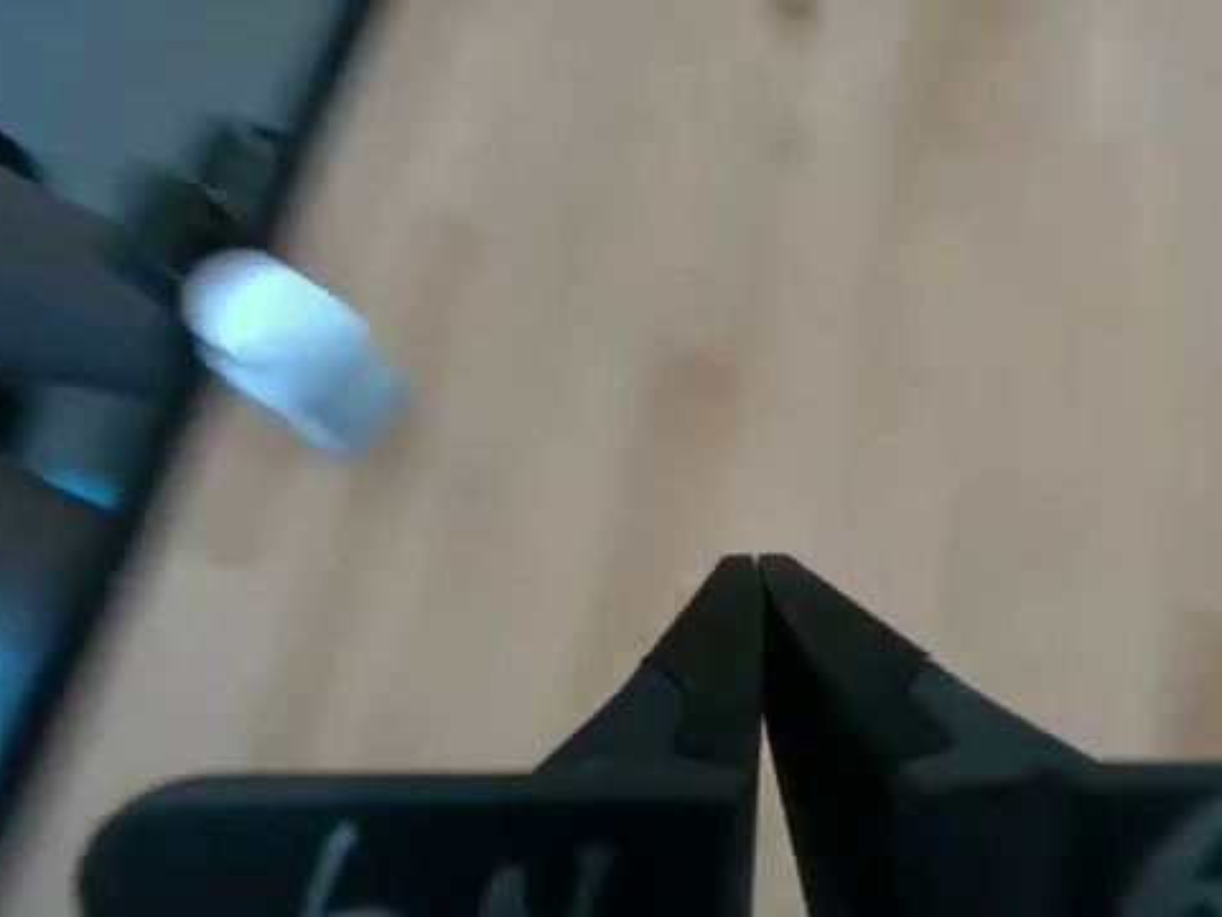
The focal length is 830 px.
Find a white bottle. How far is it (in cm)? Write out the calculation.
Pixel: (283, 340)
Opposite edges: (255, 399), (330, 296)
Span in the image = √((330 - 255)² + (399 - 296)²) = 127 px
Physical span ≈ 4.7 cm
Distance from the camera = focal length × physical span / span in the image = 830 × 4.7 / 127 = 30.7 cm
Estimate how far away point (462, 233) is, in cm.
40.2
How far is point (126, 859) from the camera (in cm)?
3.5
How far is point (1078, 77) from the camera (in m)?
0.43
